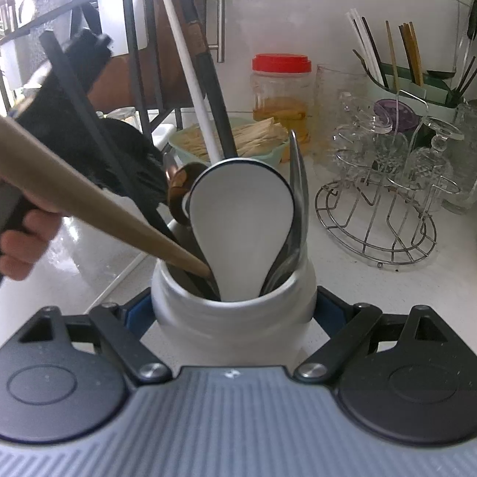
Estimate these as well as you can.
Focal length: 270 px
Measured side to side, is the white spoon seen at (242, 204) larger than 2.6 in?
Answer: No.
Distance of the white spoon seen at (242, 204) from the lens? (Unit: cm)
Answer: That's 9.6 cm.
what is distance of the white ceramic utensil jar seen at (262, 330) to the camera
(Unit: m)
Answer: It's about 0.091 m away.
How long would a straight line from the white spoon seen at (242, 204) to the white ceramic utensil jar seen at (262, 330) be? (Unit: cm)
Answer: About 4.5 cm, straight-line.
